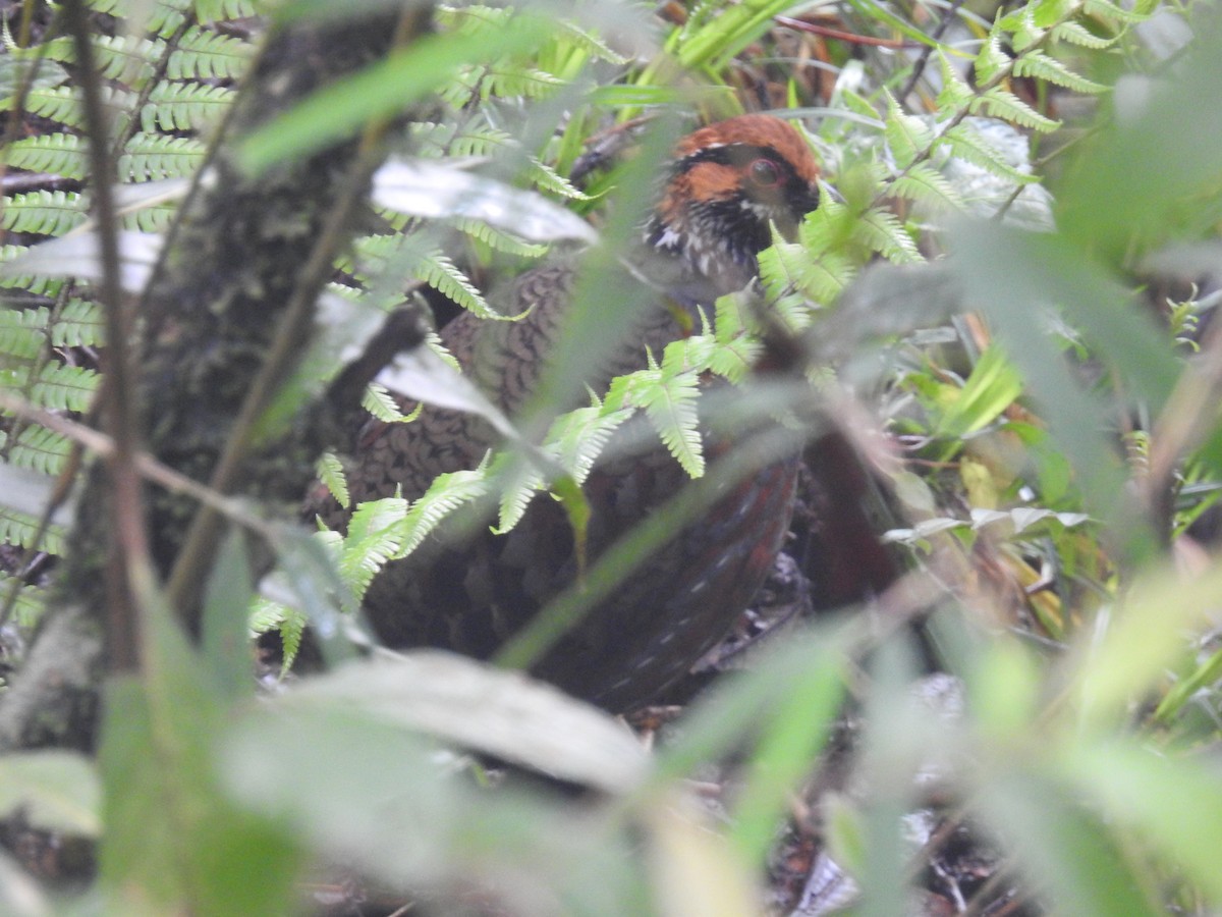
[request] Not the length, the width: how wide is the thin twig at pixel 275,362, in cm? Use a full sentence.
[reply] The thin twig at pixel 275,362 measures 0.7 centimeters across.
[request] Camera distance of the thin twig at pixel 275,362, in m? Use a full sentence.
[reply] Looking through the camera, the thin twig at pixel 275,362 is about 0.581 meters away.
